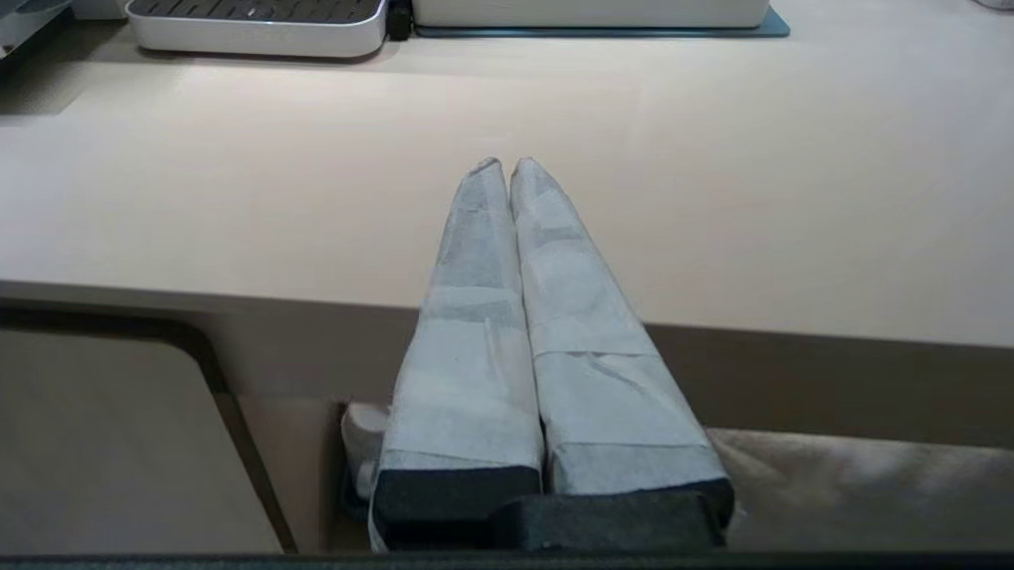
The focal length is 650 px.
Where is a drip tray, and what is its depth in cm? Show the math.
Pixel: (213, 8)
Edge pixels: (127, 7), (383, 16)
Apparent size = sqrt((383 - 127)**2 + (16 - 7)**2) = 256 px
True size ~ 19.1 cm
Distance from the camera = focal length * true size / apparent size = 650 * 19.1 / 256 = 48.5 cm
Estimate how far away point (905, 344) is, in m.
0.30
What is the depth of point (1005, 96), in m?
0.45
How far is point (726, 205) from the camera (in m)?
0.36
